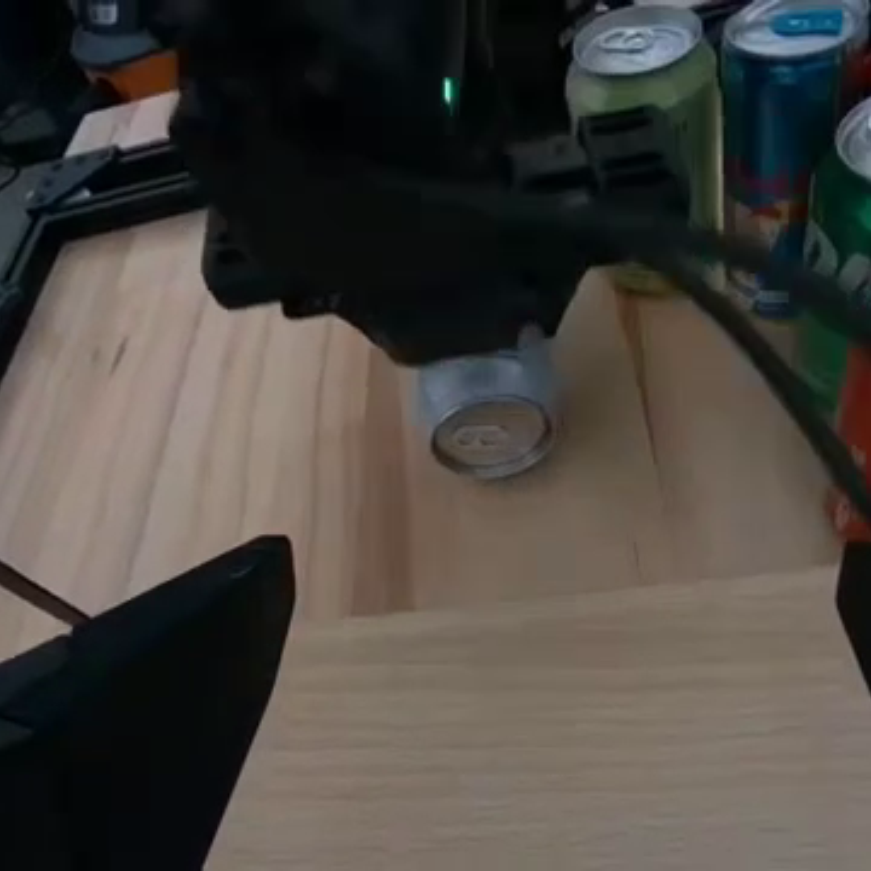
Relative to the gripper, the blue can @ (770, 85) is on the right.
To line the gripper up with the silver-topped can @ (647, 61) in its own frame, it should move 1.8 inches to the right and 3.6 inches up.
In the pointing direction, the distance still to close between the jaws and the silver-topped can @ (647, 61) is 9.7 inches.
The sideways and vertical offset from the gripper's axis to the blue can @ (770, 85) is 3.5 inches to the right and 3.2 inches up.
